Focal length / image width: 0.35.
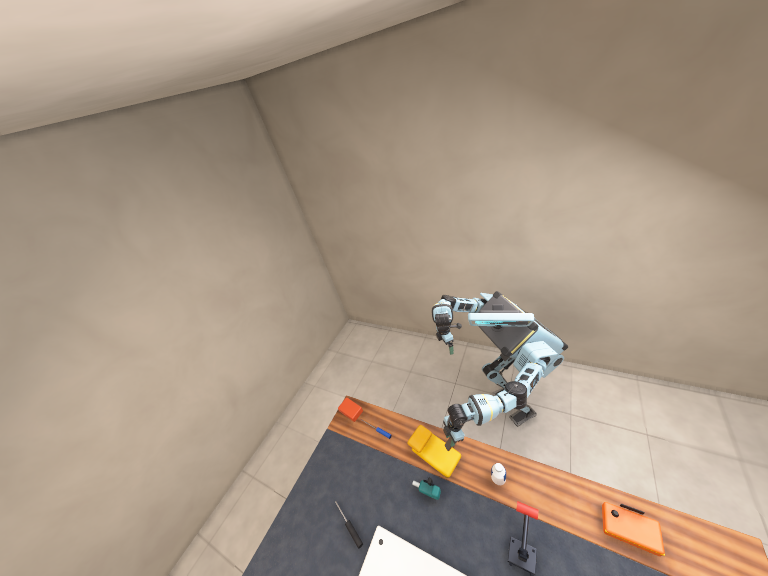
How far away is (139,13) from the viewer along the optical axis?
39.7 centimetres

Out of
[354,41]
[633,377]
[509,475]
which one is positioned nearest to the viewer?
[509,475]

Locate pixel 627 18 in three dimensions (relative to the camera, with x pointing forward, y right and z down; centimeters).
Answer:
(119.8, 101.5, -112.3)

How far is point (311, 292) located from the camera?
3.005 m

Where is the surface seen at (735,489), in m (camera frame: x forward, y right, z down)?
(1.708, 2.087, 1.196)

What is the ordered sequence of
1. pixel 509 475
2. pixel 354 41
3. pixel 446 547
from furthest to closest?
pixel 354 41, pixel 509 475, pixel 446 547

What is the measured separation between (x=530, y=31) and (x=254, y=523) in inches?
137.20

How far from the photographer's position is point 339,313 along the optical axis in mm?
3477

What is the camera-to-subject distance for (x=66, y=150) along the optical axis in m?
1.388

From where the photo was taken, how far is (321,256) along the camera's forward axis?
308.1 centimetres

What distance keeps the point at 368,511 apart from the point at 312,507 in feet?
0.997

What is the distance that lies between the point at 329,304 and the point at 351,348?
0.561 meters

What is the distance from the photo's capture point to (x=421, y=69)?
5.314 feet

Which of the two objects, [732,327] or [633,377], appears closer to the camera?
[732,327]

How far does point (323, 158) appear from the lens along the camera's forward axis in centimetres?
227.7

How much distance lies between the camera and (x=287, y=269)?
2685mm

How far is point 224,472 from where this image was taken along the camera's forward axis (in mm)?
2336

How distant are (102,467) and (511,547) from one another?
218.2 cm

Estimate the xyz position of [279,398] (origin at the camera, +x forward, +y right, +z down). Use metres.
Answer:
(2.773, -1.008, 1.066)

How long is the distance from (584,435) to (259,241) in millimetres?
2906

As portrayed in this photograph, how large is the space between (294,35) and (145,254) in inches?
59.13

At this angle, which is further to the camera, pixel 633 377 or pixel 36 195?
pixel 633 377

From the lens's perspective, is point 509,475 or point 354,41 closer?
point 509,475
